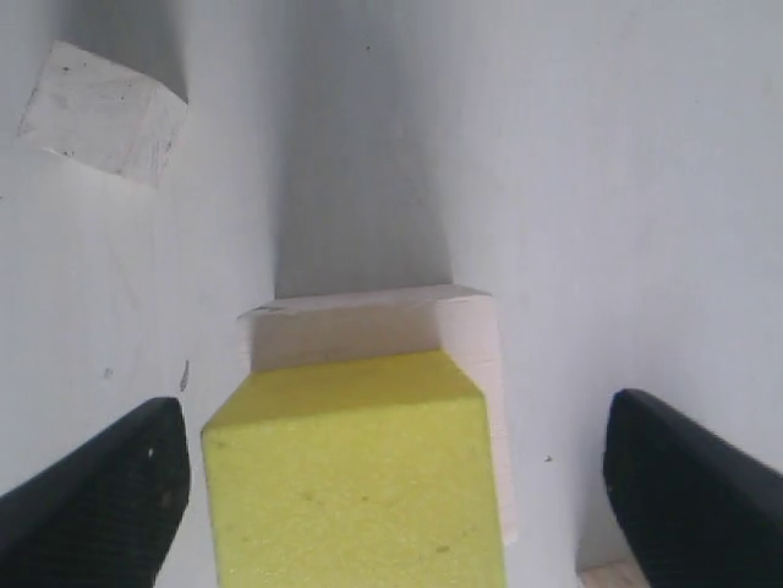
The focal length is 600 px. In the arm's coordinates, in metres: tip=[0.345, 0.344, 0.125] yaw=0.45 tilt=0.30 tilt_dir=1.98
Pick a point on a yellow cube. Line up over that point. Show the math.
Yellow cube: pixel (349, 471)
Spot straight below the gripper: (396, 429)
Error right in the picture ~ -0.010 m
Error up in the picture ~ -0.009 m
Picture right, in the arm's axes = (cos(yaw), sin(yaw)) = (cos(0.45), sin(0.45)) = (0.900, 0.435)
Picture up, in the arm's axes = (-sin(yaw), cos(yaw)) = (-0.435, 0.900)
Move = error right * picture right + error up * picture up = -0.010 * (0.900, 0.435) + (-0.009) * (-0.435, 0.900) = (-0.005, -0.012) m
Target = tip + move = (0.345, 0.344) + (-0.005, -0.012) = (0.340, 0.332) m
Length of the move = sqrt((-0.005)**2 + (-0.012)**2) = 0.013 m
Already lined up (within 0.02 m)? 0.013 < 0.02, so yes
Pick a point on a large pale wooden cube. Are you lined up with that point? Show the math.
Large pale wooden cube: pixel (99, 113)
Spot straight below the gripper: (396, 429)
Error right in the picture ~ -0.107 m
Error up in the picture ~ 0.083 m
Picture right, in the arm's axes = (cos(yaw), sin(yaw)) = (cos(0.45), sin(0.45)) = (0.900, 0.435)
Picture up, in the arm's axes = (-sin(yaw), cos(yaw)) = (-0.435, 0.900)
Move = error right * picture right + error up * picture up = -0.107 * (0.900, 0.435) + 0.083 * (-0.435, 0.900) = (-0.132, 0.028) m
Target = tip + move = (0.345, 0.344) + (-0.132, 0.028) = (0.213, 0.372) m
Length of the move = sqrt((-0.132)**2 + 0.028**2) = 0.135 m
Lined up (within 0.02 m)? 0.135 >= 0.02, so no
